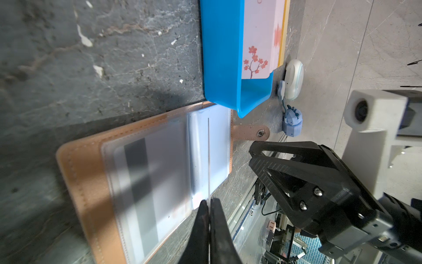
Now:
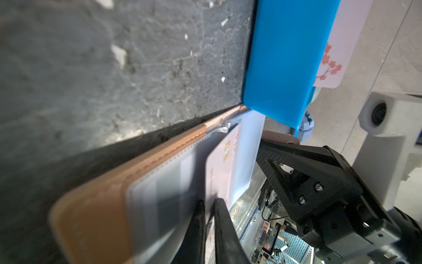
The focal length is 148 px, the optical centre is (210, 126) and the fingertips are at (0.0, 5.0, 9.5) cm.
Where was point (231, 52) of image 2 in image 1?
[184, 61]
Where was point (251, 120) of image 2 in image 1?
[216, 113]
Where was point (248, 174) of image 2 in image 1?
[225, 160]
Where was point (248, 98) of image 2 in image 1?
[208, 94]
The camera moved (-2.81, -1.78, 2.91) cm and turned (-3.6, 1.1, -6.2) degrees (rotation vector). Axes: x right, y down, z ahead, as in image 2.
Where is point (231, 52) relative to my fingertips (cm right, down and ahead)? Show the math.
Same point in image 1: (184, 61)
Lens distortion: small
With the camera's turn undone = (184, 61) rotated by (3.6, -1.1, 6.2) degrees = (188, 47)
Parallax in x = 188 − 231 = -43 px
Pixels from centre = 188 − 210 = -22 px
Depth = (focal length × move right − pixels from centre × move ahead) ÷ parallax = (148 × (-2.81) − (-22) × 2.91) ÷ (-43) = (-415.88 − (-64.02)) ÷ (-43) = -351.86 ÷ (-43) = 8.2 cm
Right of the camera ≈ 1.2 cm
Down from the camera ≈ -3.8 cm
Offset = (right, down, depth) − fingertips = (1.2, -3.8, 8.2) − (0.0, 5.0, 9.5) = (1.2, -8.8, -1.3) cm
Between the fingers? no
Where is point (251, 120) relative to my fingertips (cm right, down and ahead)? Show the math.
Same point in image 1: (216, 113)
Lens distortion: small
With the camera's turn undone = (216, 113) rotated by (3.6, -1.1, 6.2) degrees = (215, 104)
Parallax in x = 215 − 251 = -36 px
Pixels from centre = 215 − 210 = 5 px
Depth = (focal length × move right − pixels from centre × move ahead) ÷ parallax = (148 × (-2.81) − 5 × 2.91) ÷ (-36) = (-415.88 − 14.55) ÷ (-36) = -430.43 ÷ (-36) = 12.0 cm
Right of the camera = (x − centre x) × depth ÷ focal length = (251 − 210) × 12.0 ÷ 148 = 3.3 cm
Down from the camera = (y − centre y) × depth ÷ focal length = (120 − 126) × 12.0 ÷ 148 = -0.5 cm
Offset = (right, down, depth) − fingertips = (3.3, -0.5, 12.0) − (0.0, 5.0, 9.5) = (3.3, -5.5, 2.5) cm
Between the fingers? no
